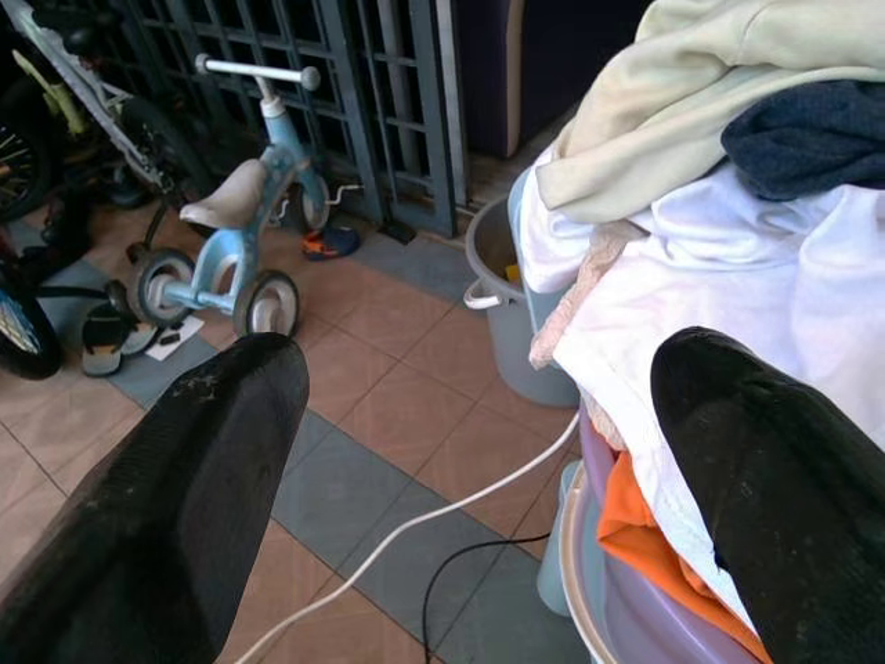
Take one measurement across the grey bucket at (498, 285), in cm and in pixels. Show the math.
Actual size ≈ 34.3 cm
Edge pixels: (473, 219), (542, 403)
Apparent size = √((542 − 473)² + (403 − 219)²) = 197 px
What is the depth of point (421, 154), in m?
1.242
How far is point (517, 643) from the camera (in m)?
0.790
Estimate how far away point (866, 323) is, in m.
0.170
